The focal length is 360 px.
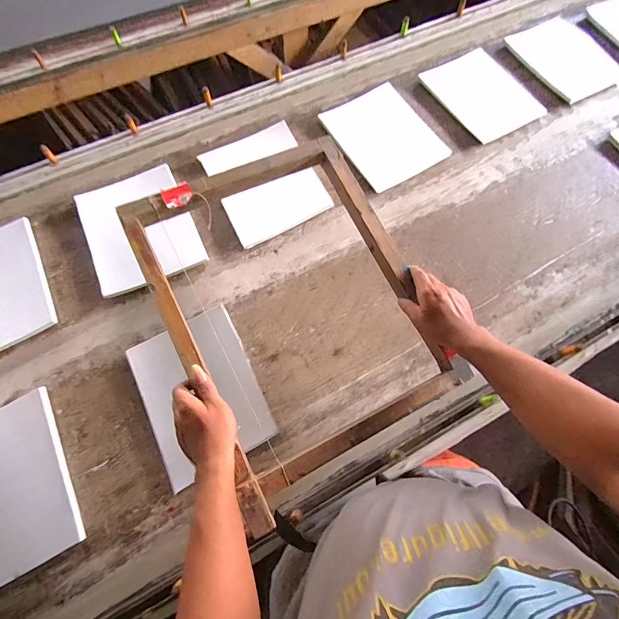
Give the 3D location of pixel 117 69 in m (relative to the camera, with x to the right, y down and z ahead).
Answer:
(-0.554, -0.690, 1.041)

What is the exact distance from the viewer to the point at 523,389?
0.444 metres

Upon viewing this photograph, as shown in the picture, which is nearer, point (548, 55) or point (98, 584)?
point (98, 584)

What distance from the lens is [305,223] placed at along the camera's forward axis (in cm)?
80.2

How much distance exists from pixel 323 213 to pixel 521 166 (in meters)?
0.477

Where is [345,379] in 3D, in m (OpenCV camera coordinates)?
(0.068, 0.131, 0.679)

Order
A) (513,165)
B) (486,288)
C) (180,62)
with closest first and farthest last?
(486,288), (513,165), (180,62)

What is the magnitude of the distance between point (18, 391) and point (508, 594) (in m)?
0.781

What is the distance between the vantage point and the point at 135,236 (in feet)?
1.881

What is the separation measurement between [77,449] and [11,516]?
129mm

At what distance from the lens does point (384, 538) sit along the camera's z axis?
0.356m

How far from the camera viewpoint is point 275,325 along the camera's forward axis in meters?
0.717

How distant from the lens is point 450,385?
1.857ft

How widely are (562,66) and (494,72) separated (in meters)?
0.184

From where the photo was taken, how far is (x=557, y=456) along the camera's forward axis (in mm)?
419

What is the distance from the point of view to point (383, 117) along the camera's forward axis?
0.891 m

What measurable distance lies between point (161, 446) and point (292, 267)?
414 millimetres

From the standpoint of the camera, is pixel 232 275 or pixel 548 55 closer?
pixel 232 275

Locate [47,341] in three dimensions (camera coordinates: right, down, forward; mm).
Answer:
(-498, 61, 688)

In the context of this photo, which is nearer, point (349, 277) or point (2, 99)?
point (349, 277)

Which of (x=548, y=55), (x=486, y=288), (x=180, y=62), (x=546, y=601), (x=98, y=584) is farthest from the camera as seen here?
(x=180, y=62)

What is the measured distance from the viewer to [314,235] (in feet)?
2.590

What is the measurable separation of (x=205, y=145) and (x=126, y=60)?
0.463 metres
